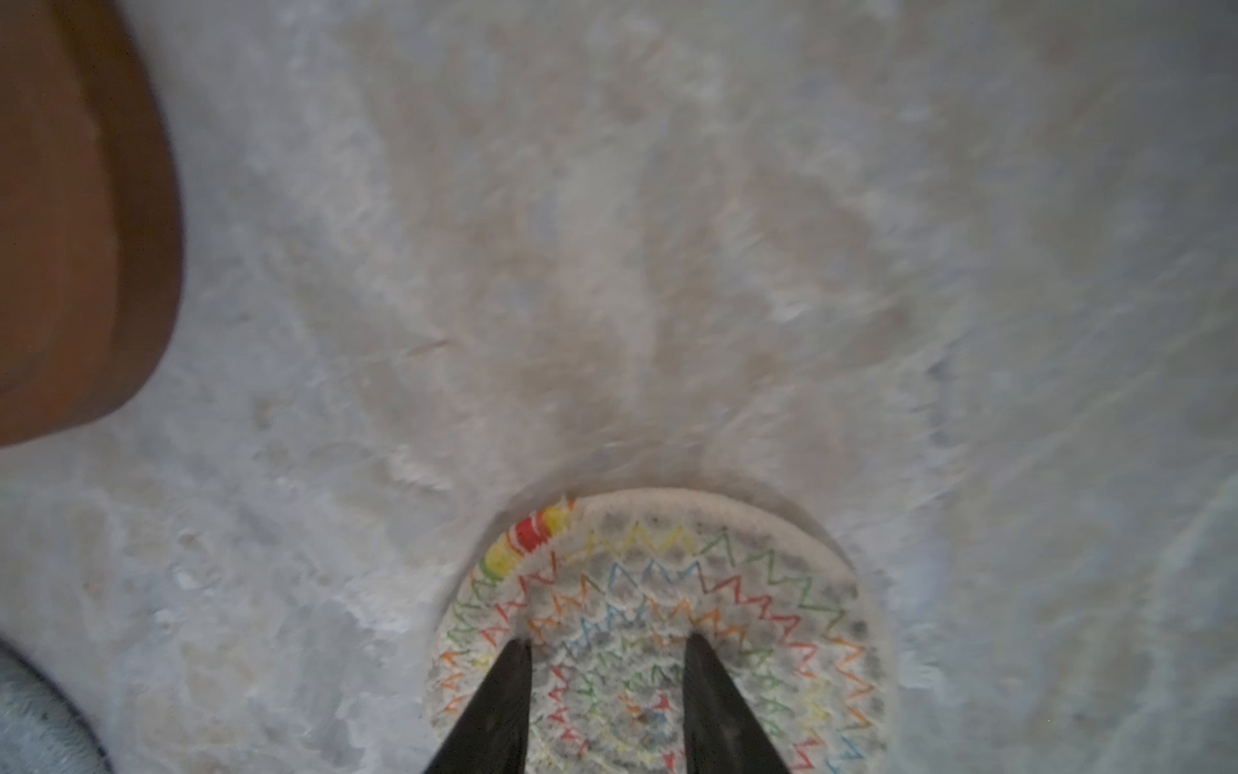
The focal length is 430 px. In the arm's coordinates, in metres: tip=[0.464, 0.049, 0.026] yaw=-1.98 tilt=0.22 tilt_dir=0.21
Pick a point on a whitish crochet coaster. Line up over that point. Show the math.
Whitish crochet coaster: at (659, 589)
Spot straight below the gripper: (594, 648)
Offset right in the picture ≈ 0.014 m
Offset up in the picture ≈ 0.016 m
Picture right, in the arm's axes = (cos(yaw), sin(yaw)) = (cos(-1.98), sin(-1.98)) = (-0.398, -0.917)
Picture up, in the arm's axes = (-sin(yaw), cos(yaw)) = (0.917, -0.398)
Move = offset right × picture right + offset up × picture up = 0.014 × (-0.398, -0.917) + 0.016 × (0.917, -0.398) = (0.009, -0.019) m
New position = tip + move = (0.464, 0.049) + (0.009, -0.019) = (0.473, 0.030) m
Distance to move = √(0.009² + (-0.019)²) = 0.021 m
Lined up already (within 0.02 m)? 0.021 ≥ 0.02, so no
